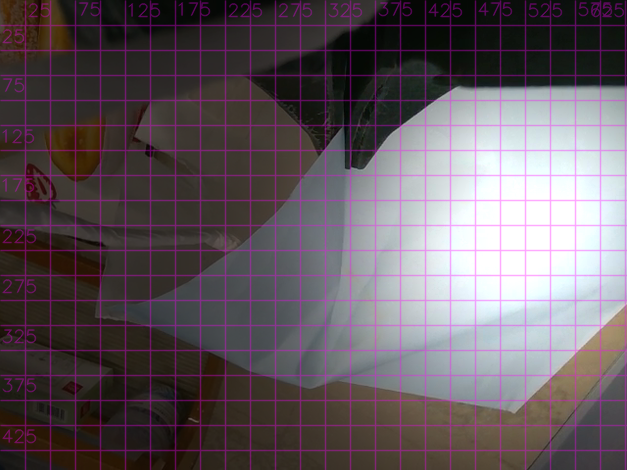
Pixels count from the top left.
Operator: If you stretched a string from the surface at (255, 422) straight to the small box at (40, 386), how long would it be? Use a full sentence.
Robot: Taking depth into account, the surface at (255, 422) and the small box at (40, 386) are 198 mm apart.
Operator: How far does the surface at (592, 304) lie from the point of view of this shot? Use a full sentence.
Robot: The z-distance from the camera to the surface at (592, 304) is 276 mm.
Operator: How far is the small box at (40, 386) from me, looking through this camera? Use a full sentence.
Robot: The range from the camera to the small box at (40, 386) is 371 mm.
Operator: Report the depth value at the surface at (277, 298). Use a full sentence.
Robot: The surface at (277, 298) appears at a camera distance of 150 mm.
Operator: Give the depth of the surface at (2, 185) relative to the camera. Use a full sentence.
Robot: The z-distance from the camera to the surface at (2, 185) is 392 mm.
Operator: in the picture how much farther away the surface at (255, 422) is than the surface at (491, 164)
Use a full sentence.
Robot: The distance from the camera to the surface at (255, 422) exceeds that to the surface at (491, 164) by 190 mm.
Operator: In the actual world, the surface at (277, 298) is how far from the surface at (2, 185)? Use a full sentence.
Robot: The vector from the surface at (277, 298) to the surface at (2, 185) has a length of 374 mm.
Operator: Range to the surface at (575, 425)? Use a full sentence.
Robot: The depth of the surface at (575, 425) is 392 mm.
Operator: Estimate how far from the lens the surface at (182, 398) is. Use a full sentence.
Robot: The surface at (182, 398) appears at a camera distance of 419 mm.
